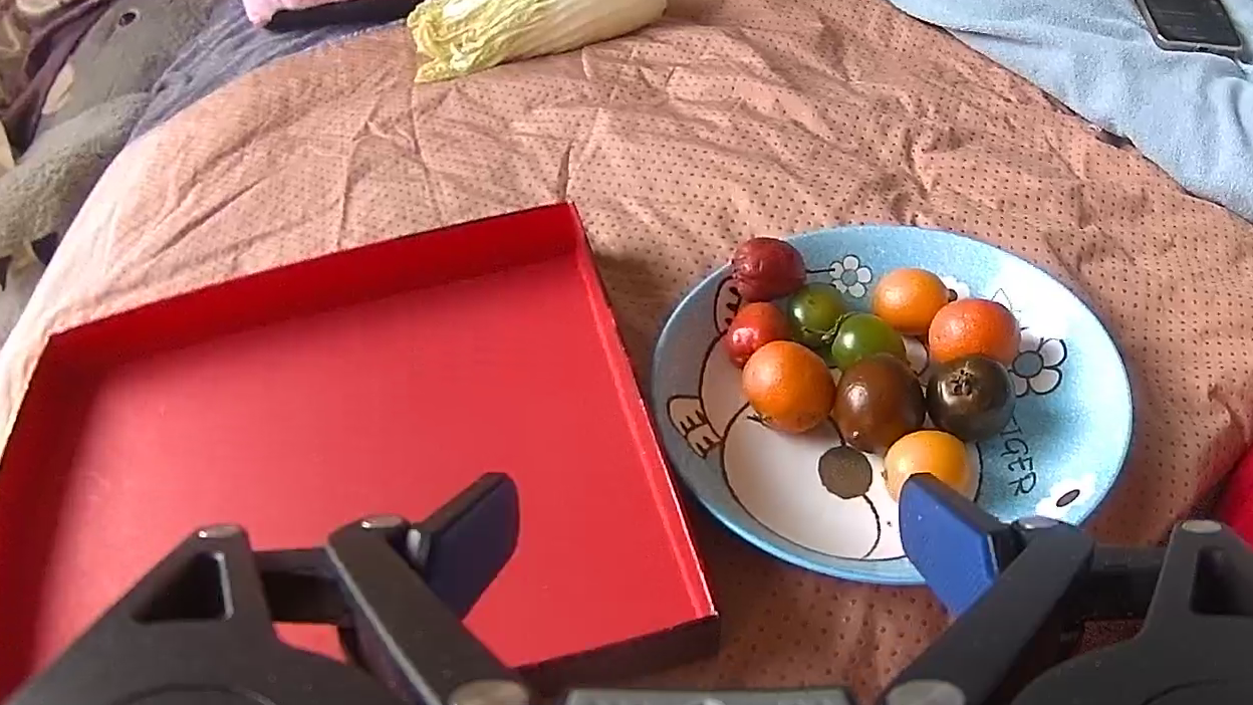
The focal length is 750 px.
i wonder if the small orange fruit at <789, 386> is wider than 0.07 m
Reply YES or NO.
Answer: NO
what is distance between the red tray at <315, 395> and the blue cartoon plate at <1057, 458>
[metres]
Answer: Somewhere around 0.339 m.
